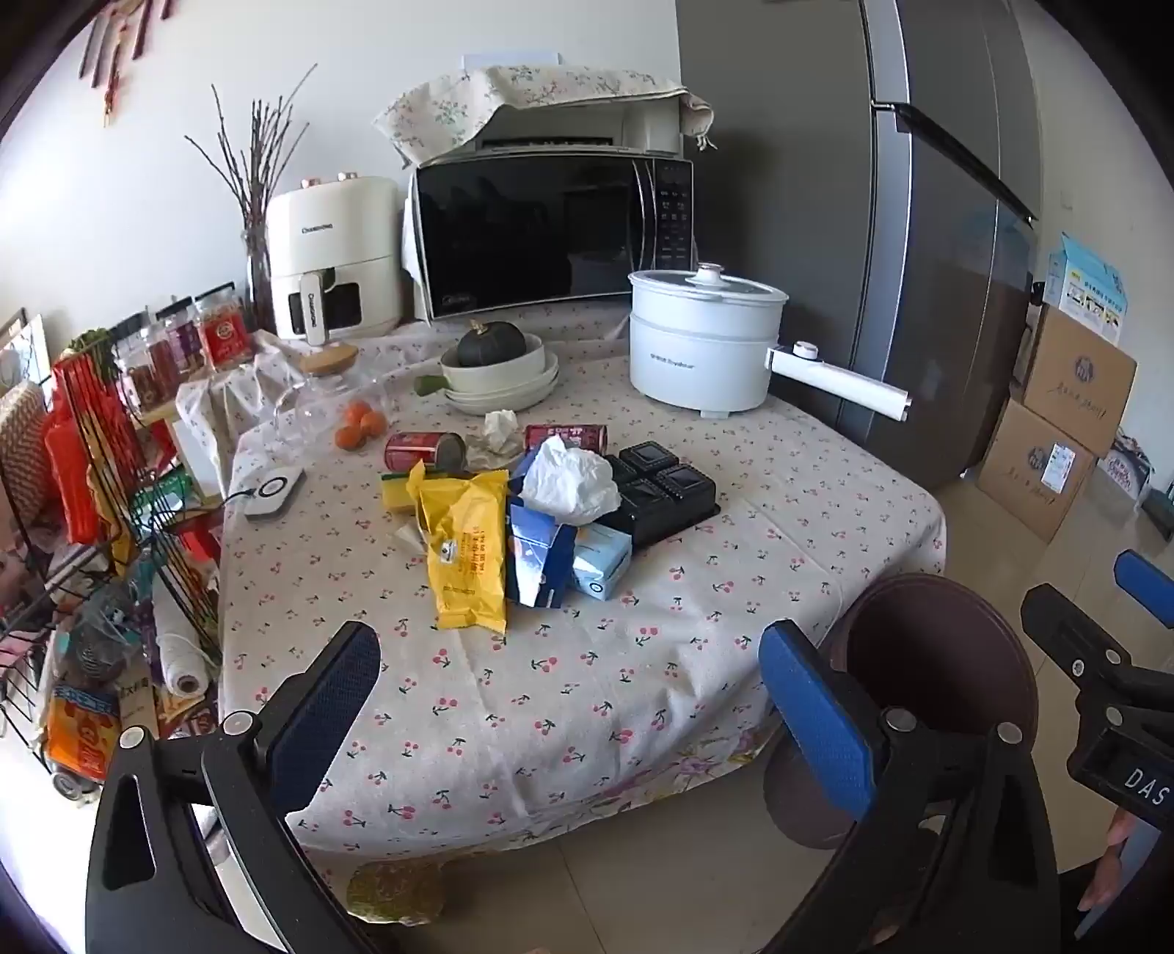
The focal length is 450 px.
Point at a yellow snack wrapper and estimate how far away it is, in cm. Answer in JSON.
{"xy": [462, 514], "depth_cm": 31.4}
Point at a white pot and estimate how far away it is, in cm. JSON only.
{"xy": [703, 329], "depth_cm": 54.7}
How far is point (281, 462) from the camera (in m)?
0.541
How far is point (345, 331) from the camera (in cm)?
66.3
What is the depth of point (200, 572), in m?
0.425
